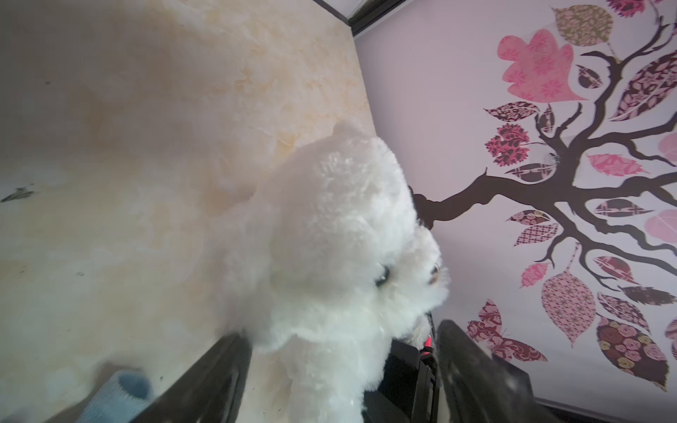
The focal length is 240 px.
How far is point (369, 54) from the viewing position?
0.652m

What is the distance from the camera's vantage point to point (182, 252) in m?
0.221

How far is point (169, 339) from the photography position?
0.204 m

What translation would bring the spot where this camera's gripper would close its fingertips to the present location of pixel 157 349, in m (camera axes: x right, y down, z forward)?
(-0.153, 0.065, 0.102)

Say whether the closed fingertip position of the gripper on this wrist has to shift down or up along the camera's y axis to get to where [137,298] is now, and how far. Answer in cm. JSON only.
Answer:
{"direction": "down", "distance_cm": 2.3}

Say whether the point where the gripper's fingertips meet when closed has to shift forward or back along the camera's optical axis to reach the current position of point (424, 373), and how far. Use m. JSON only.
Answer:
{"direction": "forward", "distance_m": 0.119}

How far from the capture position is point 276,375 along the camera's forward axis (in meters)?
0.279

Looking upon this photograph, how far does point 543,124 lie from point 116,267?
69.6cm

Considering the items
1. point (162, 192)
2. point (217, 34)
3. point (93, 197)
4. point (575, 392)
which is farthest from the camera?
point (575, 392)

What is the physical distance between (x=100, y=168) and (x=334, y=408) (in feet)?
0.789

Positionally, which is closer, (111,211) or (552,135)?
(111,211)

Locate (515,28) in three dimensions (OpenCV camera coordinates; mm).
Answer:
(355, -330, 484)

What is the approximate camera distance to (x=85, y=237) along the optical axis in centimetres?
17.4

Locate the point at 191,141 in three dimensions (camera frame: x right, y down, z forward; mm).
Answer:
(-156, -58, 245)

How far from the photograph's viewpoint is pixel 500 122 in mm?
529

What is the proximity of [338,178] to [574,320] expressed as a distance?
2.367 ft

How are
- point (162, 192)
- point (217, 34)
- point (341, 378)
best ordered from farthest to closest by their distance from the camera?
1. point (217, 34)
2. point (162, 192)
3. point (341, 378)

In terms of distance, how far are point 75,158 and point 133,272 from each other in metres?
0.090

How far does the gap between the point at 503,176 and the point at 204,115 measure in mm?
596

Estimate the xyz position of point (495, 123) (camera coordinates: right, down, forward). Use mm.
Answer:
(346, -164, 533)

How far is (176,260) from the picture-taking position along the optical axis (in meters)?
0.217

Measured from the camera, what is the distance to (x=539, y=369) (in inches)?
23.22

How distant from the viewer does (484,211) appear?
1.905 ft

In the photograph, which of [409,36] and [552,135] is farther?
[409,36]

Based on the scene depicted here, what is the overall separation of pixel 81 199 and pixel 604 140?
0.751 m

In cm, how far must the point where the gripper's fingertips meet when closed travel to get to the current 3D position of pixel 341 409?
10.0
